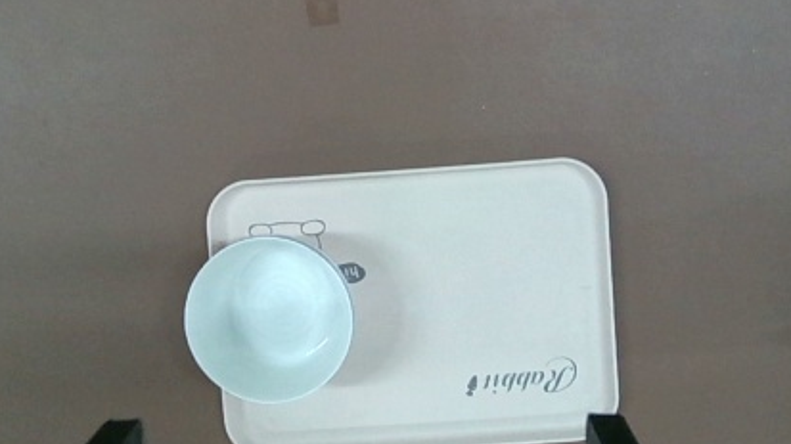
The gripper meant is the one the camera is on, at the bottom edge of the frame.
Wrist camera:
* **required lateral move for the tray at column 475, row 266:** right
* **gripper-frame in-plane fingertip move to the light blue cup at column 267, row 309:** left: 10.3 cm and down: 9.3 cm
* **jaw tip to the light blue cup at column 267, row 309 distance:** 41.6 cm
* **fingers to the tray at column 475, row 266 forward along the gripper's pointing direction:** 40.6 cm
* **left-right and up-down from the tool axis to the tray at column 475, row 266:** right: 5.6 cm and down: 6.4 cm
